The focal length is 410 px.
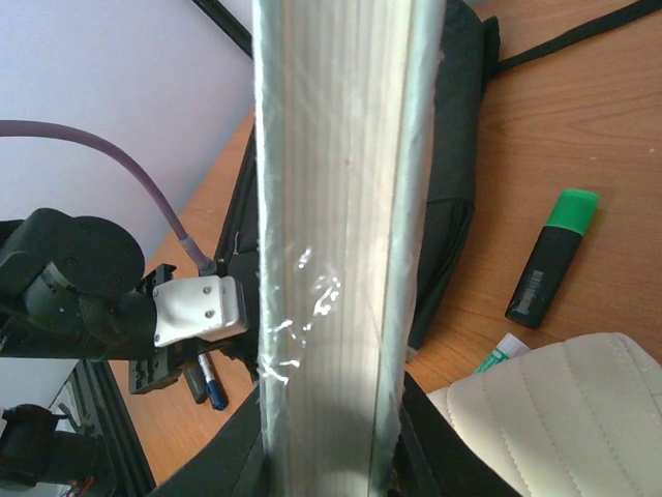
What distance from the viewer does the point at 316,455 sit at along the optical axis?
0.067 metres

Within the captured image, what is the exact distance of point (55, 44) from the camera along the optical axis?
2.311 feet

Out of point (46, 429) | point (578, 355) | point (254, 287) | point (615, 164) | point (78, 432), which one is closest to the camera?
point (578, 355)

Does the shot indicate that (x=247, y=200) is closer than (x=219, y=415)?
No

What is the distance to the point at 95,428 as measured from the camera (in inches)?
24.37

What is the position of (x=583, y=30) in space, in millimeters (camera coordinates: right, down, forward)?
(237, -204, 376)

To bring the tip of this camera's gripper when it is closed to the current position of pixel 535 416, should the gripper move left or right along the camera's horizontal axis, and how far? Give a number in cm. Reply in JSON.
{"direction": "right", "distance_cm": 10.6}

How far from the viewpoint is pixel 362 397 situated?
64 millimetres

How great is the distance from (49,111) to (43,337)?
0.622m

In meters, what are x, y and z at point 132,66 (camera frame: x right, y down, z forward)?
(-0.387, -0.352, 0.781)

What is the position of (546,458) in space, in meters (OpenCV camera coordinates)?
(0.109, 0.107, 0.203)

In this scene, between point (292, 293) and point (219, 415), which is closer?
point (292, 293)

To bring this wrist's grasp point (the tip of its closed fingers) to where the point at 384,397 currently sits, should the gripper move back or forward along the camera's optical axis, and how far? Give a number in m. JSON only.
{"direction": "back", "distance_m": 0.031}

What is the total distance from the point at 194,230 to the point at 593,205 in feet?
2.075

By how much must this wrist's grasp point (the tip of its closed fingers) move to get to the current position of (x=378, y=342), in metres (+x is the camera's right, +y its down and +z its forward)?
(0.006, -0.019, -0.034)

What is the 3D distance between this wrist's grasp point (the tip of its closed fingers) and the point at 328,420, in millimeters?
30

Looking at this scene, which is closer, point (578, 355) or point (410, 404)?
point (410, 404)

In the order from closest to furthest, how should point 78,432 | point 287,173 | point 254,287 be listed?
point 287,173, point 254,287, point 78,432

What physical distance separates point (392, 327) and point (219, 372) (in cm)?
46.8

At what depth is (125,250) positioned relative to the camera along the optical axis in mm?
266

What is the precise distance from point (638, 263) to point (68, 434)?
0.680 metres

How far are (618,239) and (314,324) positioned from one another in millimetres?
289

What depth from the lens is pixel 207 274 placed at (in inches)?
12.79

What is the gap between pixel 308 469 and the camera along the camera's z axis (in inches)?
2.68

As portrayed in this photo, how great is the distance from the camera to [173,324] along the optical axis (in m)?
0.320

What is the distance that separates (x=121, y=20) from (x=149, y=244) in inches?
17.15

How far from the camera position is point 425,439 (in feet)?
0.202
